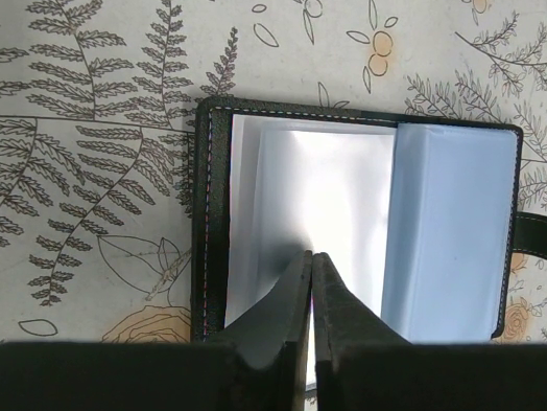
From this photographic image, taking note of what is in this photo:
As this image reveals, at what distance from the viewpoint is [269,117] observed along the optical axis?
0.14 metres

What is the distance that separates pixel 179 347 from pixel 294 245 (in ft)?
0.39

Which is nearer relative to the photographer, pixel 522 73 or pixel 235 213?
pixel 235 213

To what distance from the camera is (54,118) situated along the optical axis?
120mm

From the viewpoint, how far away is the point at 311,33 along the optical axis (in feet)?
0.49

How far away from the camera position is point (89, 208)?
0.415ft

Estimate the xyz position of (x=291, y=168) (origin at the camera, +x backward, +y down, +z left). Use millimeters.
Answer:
(-148, -12, -6)

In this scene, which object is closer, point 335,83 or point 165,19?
point 165,19

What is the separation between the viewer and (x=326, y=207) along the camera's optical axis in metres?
0.16

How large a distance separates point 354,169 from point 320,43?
0.147ft

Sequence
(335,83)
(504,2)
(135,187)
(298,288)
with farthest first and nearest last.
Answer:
(504,2) > (335,83) > (135,187) > (298,288)

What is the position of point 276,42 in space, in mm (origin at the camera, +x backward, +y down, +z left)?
(-143, -52, -1)

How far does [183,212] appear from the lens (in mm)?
138

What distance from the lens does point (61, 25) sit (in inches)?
4.61

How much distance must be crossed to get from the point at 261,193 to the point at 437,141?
2.86 inches

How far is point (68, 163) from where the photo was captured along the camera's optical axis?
0.12m

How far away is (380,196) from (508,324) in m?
0.13

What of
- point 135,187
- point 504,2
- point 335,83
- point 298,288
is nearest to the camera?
point 298,288

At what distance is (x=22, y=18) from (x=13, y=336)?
0.08 meters

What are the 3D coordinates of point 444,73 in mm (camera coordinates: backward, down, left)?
(-179, -55, -71)

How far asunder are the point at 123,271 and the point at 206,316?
2.9 cm

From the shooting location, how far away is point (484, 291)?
19.5 centimetres
